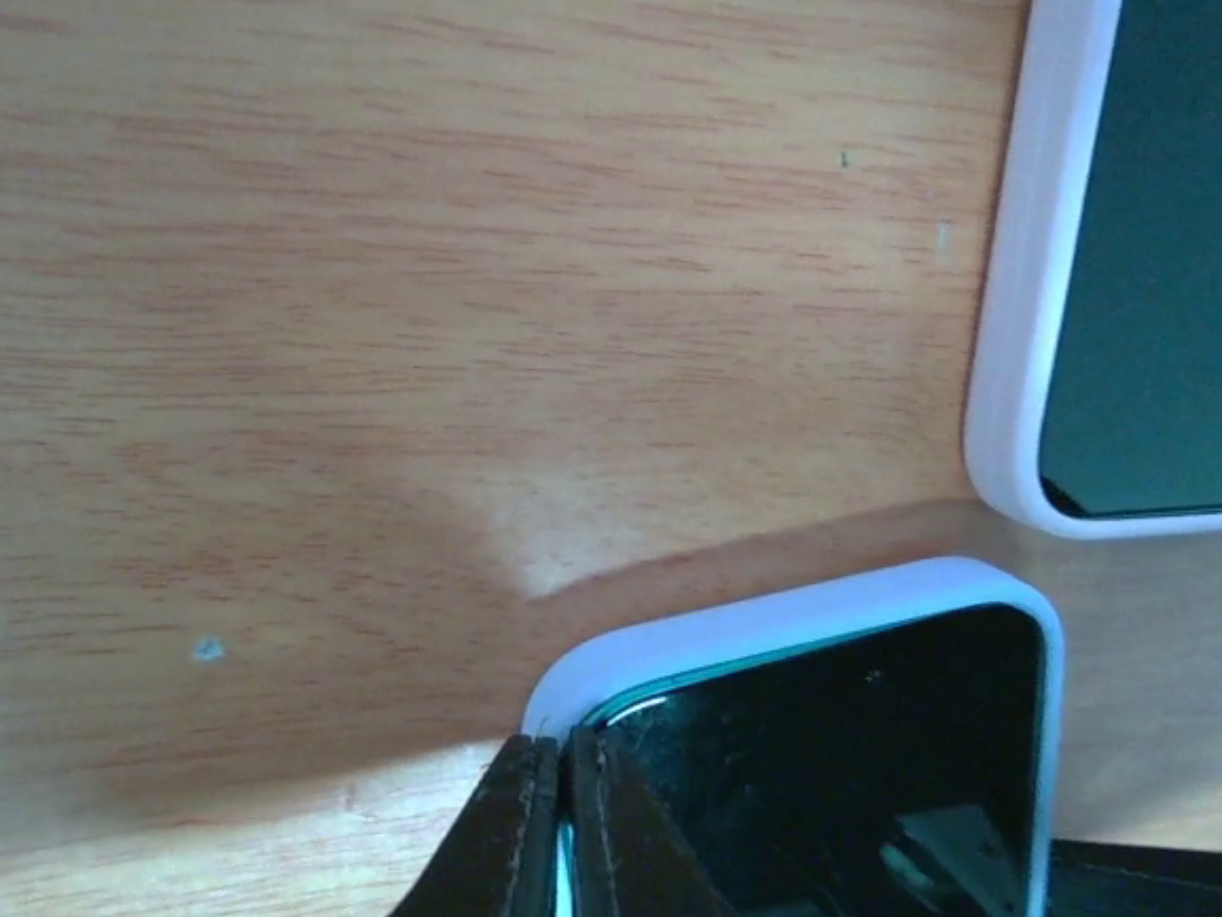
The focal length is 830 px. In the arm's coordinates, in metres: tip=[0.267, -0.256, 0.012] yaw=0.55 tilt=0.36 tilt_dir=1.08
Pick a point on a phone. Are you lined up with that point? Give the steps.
Phone: pixel (1104, 416)
Going straight down, the gripper lands at: (564, 778)
Offset right in the image ≈ 0.072 m
Offset up in the image ≈ 0.038 m
Image right, in the arm's axes = (cos(yaw), sin(yaw)) = (cos(0.55), sin(0.55)) = (0.853, 0.523)
Image up, in the arm's axes = (-sin(yaw), cos(yaw)) = (-0.523, 0.853)
Move = offset right · image right + offset up · image up = 0.072 · (0.853, 0.523) + 0.038 · (-0.523, 0.853) = (0.042, 0.070) m
Goal = tip + move = (0.267, -0.256) + (0.042, 0.070) = (0.309, -0.186) m
Distance to move = √(0.042² + 0.070²) = 0.082 m
Lined up (within 0.02 m)? 0.082 ≥ 0.02, so no
